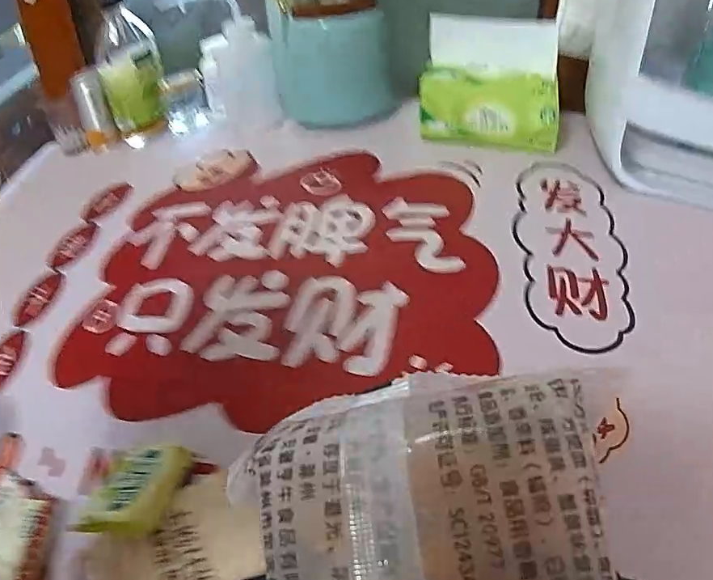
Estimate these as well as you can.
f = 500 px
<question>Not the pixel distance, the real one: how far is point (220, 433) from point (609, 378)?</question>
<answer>Looks like 22.7 centimetres.</answer>
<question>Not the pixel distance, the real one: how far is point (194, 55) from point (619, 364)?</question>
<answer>Looks like 59.0 centimetres.</answer>
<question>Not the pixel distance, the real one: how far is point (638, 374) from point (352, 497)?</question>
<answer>Looks like 24.2 centimetres.</answer>
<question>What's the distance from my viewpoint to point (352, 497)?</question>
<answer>8.4 centimetres.</answer>
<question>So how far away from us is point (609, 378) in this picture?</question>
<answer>The depth is 25.7 centimetres.</answer>
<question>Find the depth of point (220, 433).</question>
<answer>Depth: 26.3 centimetres.</answer>
